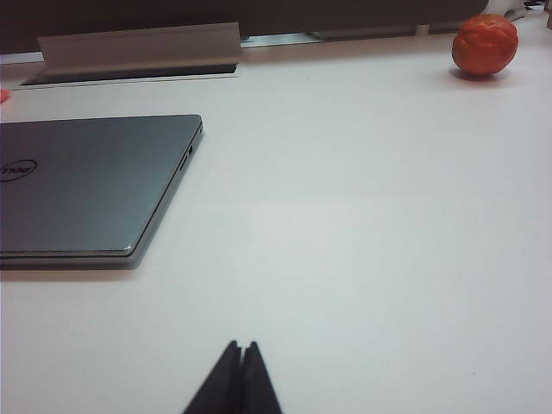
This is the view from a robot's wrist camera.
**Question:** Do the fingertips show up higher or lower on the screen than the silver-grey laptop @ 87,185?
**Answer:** The fingertips are lower in the image.

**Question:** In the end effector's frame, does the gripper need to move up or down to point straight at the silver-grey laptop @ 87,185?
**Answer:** It's down.

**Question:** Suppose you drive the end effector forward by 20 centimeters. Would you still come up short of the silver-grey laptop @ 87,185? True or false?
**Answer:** true

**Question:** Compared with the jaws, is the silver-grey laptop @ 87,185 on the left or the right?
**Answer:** Left, as far as I can tell.

